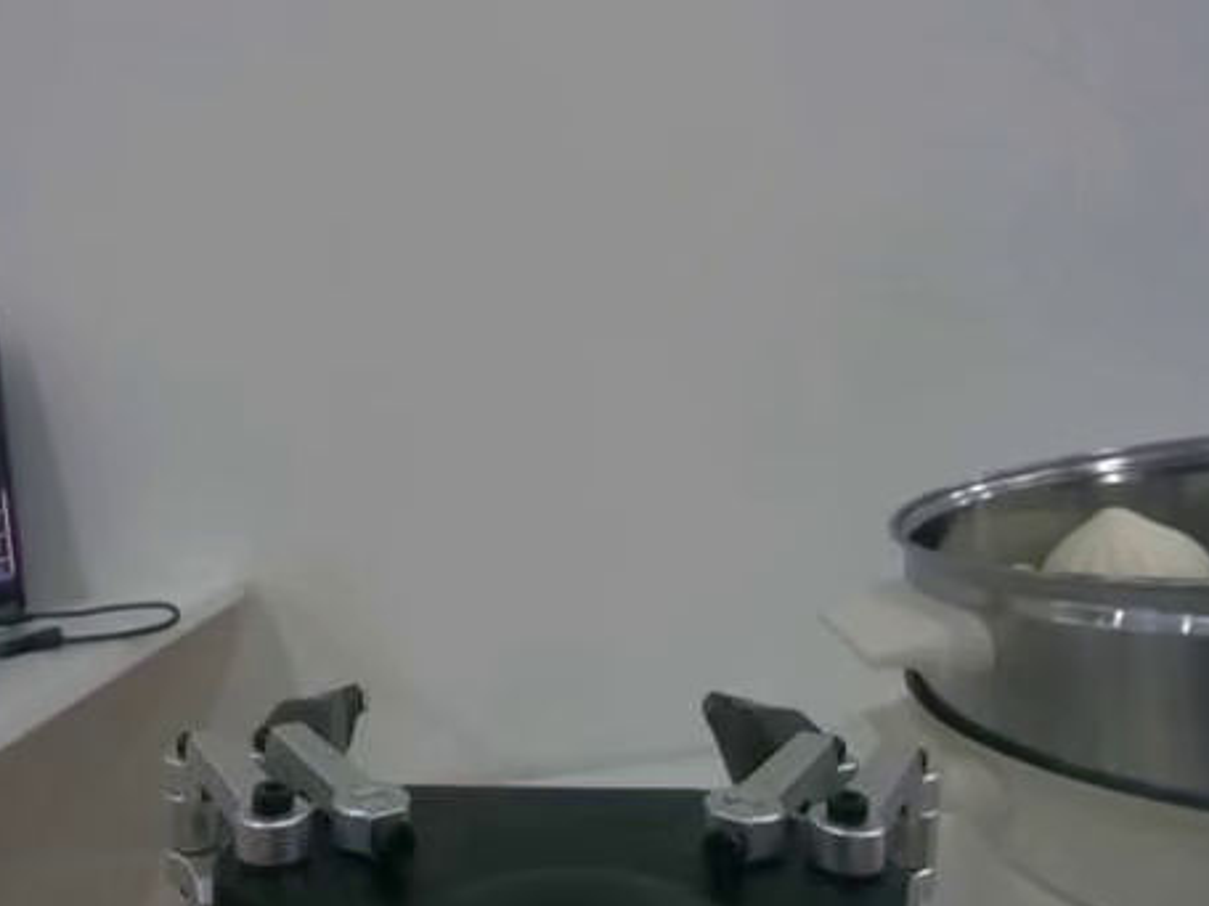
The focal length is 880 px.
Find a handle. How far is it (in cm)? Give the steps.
Pixel: (908, 631)
Opposite edges: (825, 621), (987, 630)
Size in the image = √((987 − 825)² + (630 − 621)²) = 162 px
True size ≈ 6.5 cm
Depth = focal length × true size ÷ size in the image = 880 × 6.5 ÷ 162 = 35.3 cm
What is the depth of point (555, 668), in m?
0.714
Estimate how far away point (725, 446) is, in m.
0.675
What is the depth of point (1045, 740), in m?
0.316
